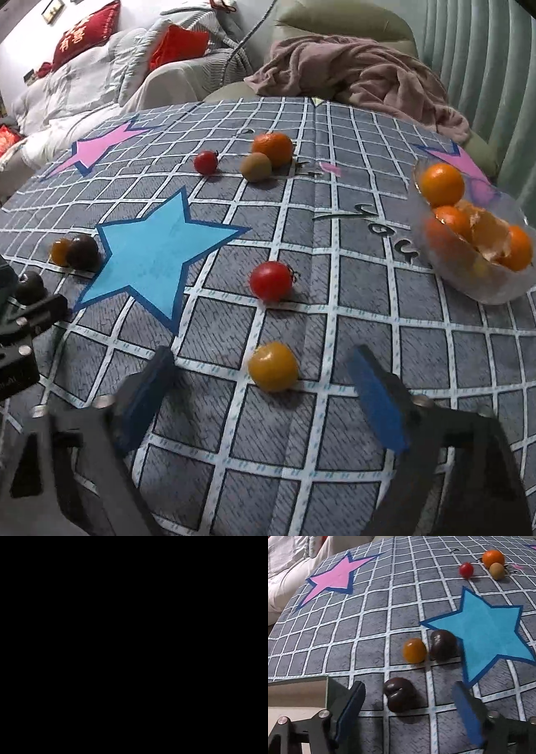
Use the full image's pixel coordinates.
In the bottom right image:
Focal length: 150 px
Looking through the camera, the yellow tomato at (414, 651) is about 5.2 inches away.
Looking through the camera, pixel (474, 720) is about 2.7 inches away.
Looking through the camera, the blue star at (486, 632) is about 5.6 inches away.
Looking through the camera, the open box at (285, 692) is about 5.4 inches away.
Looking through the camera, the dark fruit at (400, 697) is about 4.3 inches away.
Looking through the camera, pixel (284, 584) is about 32.5 inches away.
